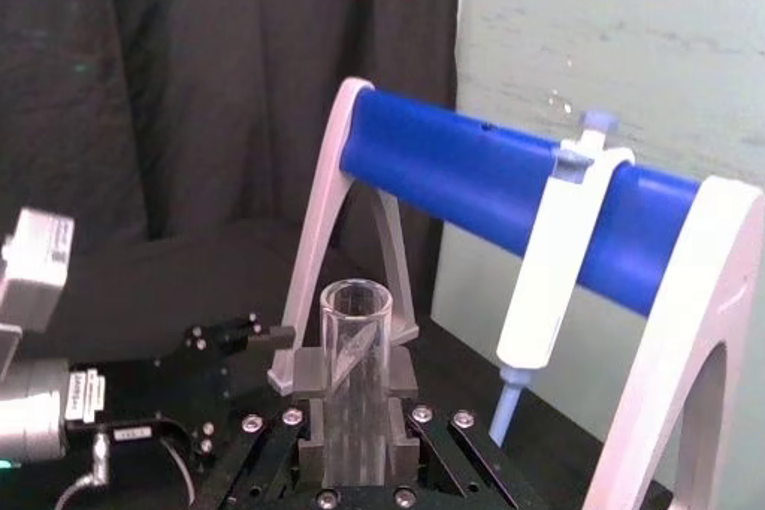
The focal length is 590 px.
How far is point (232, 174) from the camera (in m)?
0.86
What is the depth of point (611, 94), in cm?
72.4
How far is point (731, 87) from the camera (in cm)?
61.0
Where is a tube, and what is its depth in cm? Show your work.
Location: (354, 305)
Edge pixels: (324, 382), (387, 382)
Span in the image = 387 − 324 = 63 px
True span ≈ 1.5 cm
Distance = focal length × true span / span in the image = 590 × 1.5 / 63 = 14.0 cm
